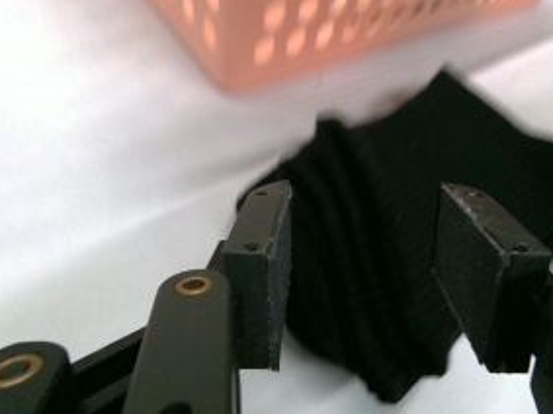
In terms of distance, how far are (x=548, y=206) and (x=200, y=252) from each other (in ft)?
0.430

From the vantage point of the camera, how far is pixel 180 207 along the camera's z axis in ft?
0.472

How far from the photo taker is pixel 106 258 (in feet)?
0.428

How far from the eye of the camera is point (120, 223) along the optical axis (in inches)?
5.39

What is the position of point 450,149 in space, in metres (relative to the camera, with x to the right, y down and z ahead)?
(0.069, -0.023, 0.162)

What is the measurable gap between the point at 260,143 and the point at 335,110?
40 mm

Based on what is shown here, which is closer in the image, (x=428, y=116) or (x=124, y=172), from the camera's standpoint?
(x=124, y=172)

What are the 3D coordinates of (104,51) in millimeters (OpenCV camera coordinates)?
(-65, -60, 171)

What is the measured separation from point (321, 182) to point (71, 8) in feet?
0.418

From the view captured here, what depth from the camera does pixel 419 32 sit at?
0.218 meters

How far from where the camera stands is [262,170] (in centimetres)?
15.8

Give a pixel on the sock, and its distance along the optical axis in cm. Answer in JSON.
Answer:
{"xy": [378, 260], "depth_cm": 12.5}

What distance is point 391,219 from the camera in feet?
0.419

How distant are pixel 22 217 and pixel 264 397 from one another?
0.286 ft

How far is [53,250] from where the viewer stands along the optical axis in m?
0.128

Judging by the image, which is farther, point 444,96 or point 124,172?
point 444,96

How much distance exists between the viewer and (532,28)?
26.4 centimetres
